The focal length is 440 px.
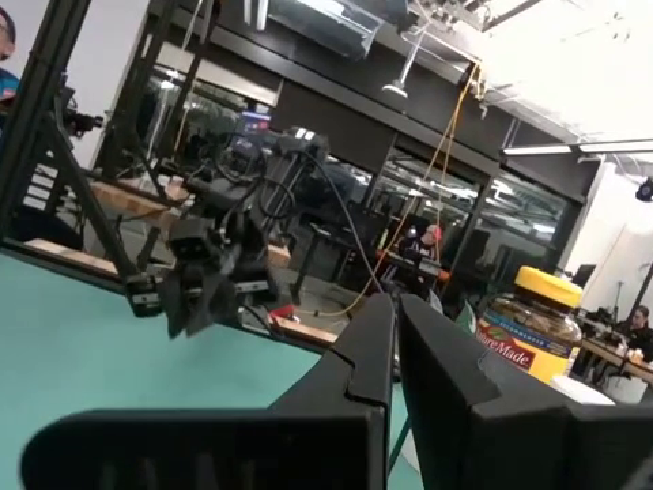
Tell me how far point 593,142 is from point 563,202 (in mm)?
733

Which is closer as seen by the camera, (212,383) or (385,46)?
(212,383)

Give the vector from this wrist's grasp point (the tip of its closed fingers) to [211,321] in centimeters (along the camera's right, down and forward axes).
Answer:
(-15.0, 6.9, 41.3)

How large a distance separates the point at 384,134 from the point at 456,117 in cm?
82.3

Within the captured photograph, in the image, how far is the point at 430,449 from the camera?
3.09 inches

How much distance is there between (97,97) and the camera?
12.001 ft

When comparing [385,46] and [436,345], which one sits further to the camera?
[385,46]

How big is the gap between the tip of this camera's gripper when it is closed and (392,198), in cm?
463.1

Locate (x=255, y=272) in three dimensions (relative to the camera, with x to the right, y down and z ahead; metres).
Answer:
(-0.088, 0.035, 0.568)

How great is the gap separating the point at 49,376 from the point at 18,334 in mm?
88

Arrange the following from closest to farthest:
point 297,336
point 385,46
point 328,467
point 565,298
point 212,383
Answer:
point 328,467 → point 565,298 → point 212,383 → point 297,336 → point 385,46

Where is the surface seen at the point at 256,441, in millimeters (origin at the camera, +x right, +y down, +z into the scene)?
(-5, 15, 35)

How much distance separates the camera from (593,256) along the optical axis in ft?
14.251

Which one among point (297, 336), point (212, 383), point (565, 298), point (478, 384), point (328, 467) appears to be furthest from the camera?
point (297, 336)

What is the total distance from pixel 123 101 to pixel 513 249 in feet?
13.127

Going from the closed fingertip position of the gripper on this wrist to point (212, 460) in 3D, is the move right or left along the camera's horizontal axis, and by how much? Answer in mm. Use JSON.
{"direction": "left", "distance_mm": 28}

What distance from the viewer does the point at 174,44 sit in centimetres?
409.2

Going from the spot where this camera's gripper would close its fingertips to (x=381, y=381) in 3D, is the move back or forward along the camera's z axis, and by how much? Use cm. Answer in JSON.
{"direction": "back", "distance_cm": 4.3}

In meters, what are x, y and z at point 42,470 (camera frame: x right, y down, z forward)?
(-0.022, 0.018, 0.037)

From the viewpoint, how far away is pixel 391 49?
4628 millimetres

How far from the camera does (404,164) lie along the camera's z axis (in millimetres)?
4670

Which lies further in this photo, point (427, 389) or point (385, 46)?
point (385, 46)

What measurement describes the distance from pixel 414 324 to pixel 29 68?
2.451 feet

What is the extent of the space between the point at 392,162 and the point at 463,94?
42.56 inches

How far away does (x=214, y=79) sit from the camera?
4.399 meters

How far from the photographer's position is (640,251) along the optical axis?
421.2 cm

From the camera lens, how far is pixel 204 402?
522mm
